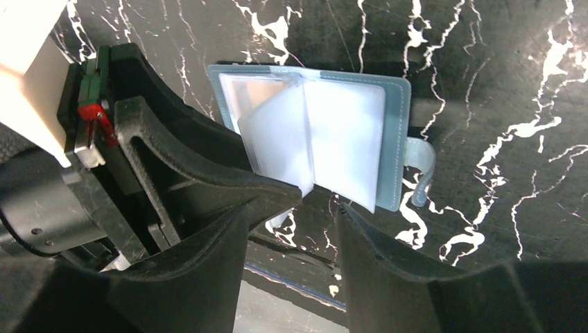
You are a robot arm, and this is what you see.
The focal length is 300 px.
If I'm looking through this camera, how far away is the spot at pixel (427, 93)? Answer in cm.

18.1 cm

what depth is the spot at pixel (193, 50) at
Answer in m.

0.245 m

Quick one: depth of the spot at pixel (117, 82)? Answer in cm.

14.4 cm

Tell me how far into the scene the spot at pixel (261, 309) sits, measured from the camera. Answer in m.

0.536 m

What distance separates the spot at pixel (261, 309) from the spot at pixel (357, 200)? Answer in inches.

15.1 in

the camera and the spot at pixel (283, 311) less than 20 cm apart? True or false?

false

